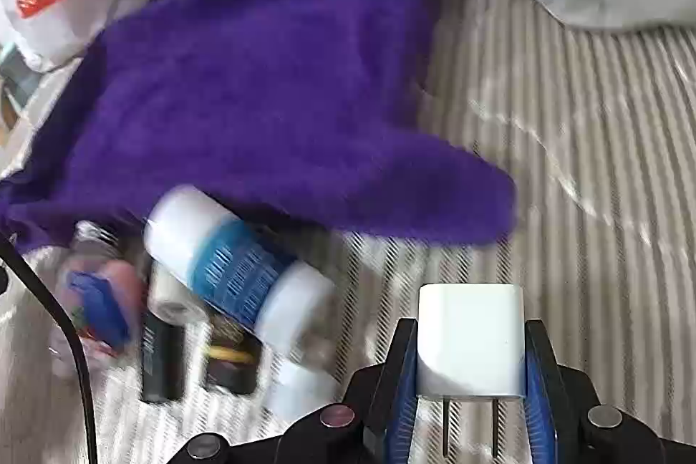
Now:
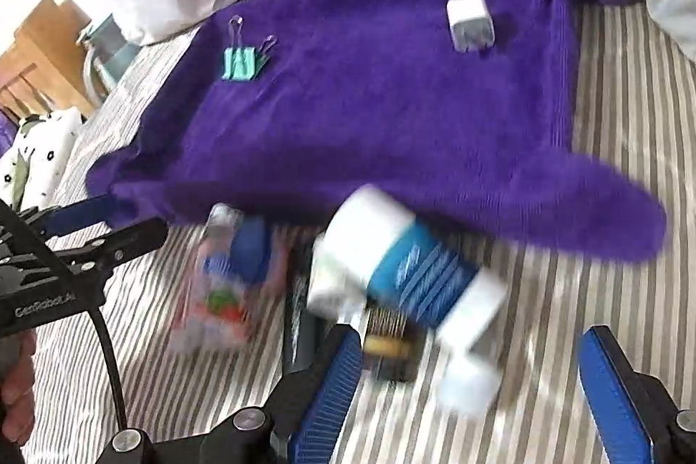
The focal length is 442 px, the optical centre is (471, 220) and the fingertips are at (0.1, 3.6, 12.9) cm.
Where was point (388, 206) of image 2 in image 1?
[197, 205]
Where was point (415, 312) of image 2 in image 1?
[233, 315]
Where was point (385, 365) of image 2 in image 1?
[227, 374]
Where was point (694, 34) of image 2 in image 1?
out of view
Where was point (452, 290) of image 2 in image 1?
[264, 287]
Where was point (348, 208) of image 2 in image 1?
[164, 211]
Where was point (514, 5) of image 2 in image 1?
out of view
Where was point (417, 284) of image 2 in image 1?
[230, 284]
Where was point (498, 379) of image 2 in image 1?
[332, 379]
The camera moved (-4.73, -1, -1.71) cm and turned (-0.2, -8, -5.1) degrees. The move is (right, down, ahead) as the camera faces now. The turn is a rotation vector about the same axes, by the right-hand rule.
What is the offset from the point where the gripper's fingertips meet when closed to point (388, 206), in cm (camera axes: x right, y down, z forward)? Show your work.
In image 1: (197, 205)
Lens distortion: too large to triangulate
Estimated depth ≈ 18.2 cm
Right of the camera = (x − centre x) × depth / focal length = (388 − 471) × 18.2 / 442 = -3.4 cm
Down from the camera = (y − centre y) × depth / focal length = (206 − 220) × 18.2 / 442 = -0.6 cm
From the fingertips = (right, down, depth) − fingertips = (-3.4, -0.6, 18.2) − (0.1, 3.6, 12.9) = (-3.5, -4.2, 5.3) cm
Is that point where the fingertips would close? no
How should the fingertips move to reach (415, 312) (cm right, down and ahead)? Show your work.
In image 1: (233, 315)
Lens distortion: too large to triangulate
Estimated depth ≈ 17.3 cm
Right of the camera = (x − centre x) × depth / focal length = (415 − 471) × 17.3 / 442 = -2.2 cm
Down from the camera = (y − centre y) × depth / focal length = (312 − 220) × 17.3 / 442 = 3.6 cm
From the fingertips = (right, down, depth) − fingertips = (-2.2, 3.6, 17.3) − (0.1, 3.6, 12.9) = (-2.3, 0.0, 4.4) cm
Is that point where the fingertips would close? no
